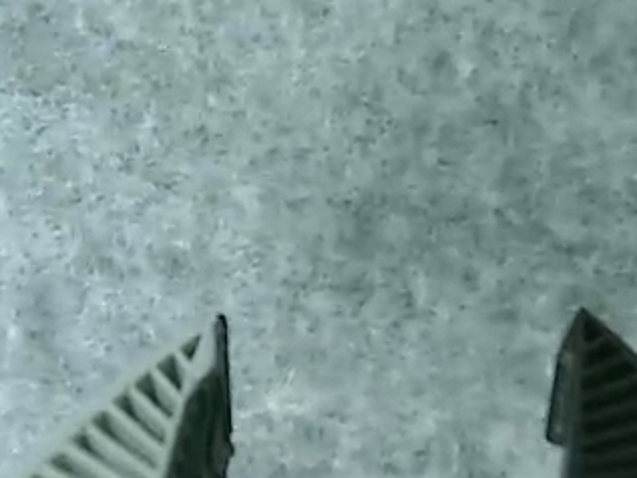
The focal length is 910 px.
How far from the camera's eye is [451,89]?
15.1cm

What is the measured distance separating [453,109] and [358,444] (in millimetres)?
61

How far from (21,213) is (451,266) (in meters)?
0.076

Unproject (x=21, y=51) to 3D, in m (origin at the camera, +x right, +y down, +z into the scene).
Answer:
(-0.051, -0.032, 0.156)

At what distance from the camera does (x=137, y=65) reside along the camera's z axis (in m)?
0.154

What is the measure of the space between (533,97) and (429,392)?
54 millimetres

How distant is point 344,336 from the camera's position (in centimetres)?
15.9

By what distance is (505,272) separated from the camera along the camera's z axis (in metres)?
0.155

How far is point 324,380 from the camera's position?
6.31 inches

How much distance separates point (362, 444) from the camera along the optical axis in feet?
0.529

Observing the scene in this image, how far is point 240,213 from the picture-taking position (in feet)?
0.515

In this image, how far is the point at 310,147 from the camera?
15.4 cm

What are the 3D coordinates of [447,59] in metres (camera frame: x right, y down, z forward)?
(0.021, -0.030, 0.150)

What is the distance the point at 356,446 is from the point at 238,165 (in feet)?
0.177

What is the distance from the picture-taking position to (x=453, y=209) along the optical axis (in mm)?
154

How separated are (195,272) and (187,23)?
1.68 inches

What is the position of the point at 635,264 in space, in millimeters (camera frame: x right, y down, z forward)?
(54, 4, 153)

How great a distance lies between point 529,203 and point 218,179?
2.10 inches
